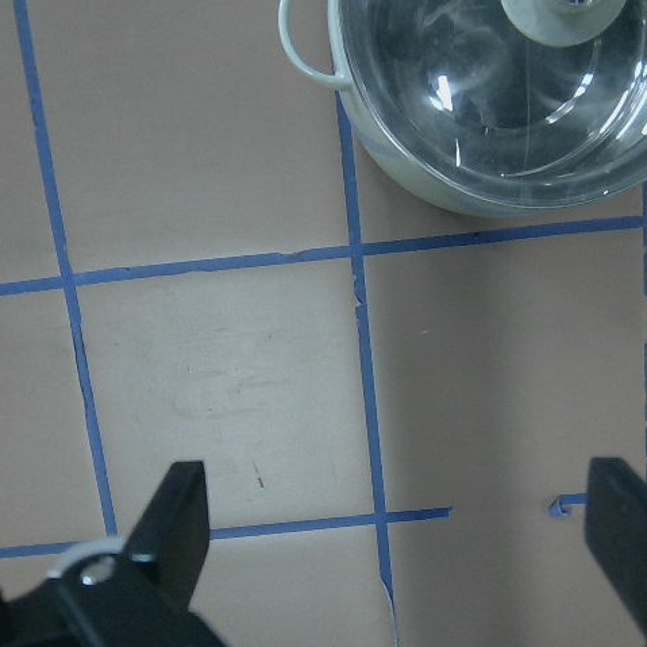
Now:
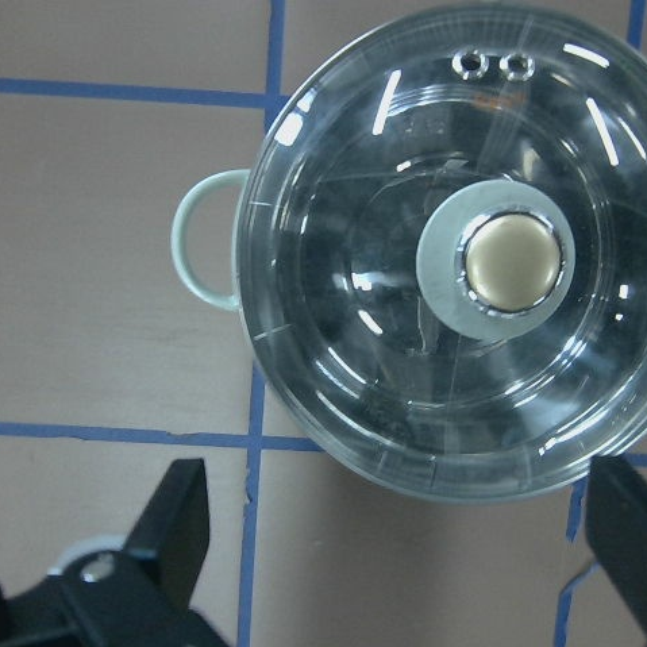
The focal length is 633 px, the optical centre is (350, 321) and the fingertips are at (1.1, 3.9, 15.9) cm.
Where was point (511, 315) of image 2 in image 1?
[587, 4]
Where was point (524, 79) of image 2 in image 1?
out of view
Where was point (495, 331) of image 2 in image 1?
[572, 36]
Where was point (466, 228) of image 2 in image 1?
out of view
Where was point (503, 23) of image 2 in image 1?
out of view
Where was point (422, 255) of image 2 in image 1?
out of view
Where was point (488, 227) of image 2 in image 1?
out of view
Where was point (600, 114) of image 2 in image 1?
out of view
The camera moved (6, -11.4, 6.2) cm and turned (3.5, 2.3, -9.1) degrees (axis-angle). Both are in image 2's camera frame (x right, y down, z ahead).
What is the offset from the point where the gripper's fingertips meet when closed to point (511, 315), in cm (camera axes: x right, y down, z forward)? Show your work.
Same point in image 1: (587, 4)
Lens distortion: small
With the camera's turn undone = (587, 4) rotated by (-3.5, -2.3, 9.1) degrees = (595, 92)
Shift in y = 92 - 315 = -223 px
Pixels from centre = 92 - 321 = -229 px
Depth = (focal length * move down - pixels from centre * move ahead) / shift = (633 * (-11.4) - (-229) * 6.2) / (-223) = (-7216.2 - (-1419.8)) / (-223) = -5796.4 / (-223) = 26.0 cm
Right of the camera = (x - centre x) * depth / focal length = (511 - 350) * 26.0 / 633 = 6.6 cm
Down from the camera = (y - centre y) * depth / focal length = (315 - 321) * 26.0 / 633 = -0.2 cm
From the fingertips = (right, down, depth) - fingertips = (6.6, -0.2, 26.0) - (1.1, 3.9, 15.9) = (5.5, -4.1, 10.1) cm
Between the fingers? no
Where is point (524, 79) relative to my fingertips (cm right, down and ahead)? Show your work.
Same point in image 1: out of view, so can't triangulate
Depth by eye: about 31.6 cm
Right of the camera = (x - centre x) * depth / focal length = (524 - 350) * 31.6 / 633 = 8.7 cm
Down from the camera = (y - centre y) * depth / focal length = (79 - 321) * 31.6 / 633 = -12.1 cm
From the fingertips = (right, down, depth) - fingertips = (8.7, -12.1, 31.6) - (1.1, 3.9, 15.9) = (7.6, -16.0, 15.7) cm
Between the fingers? no
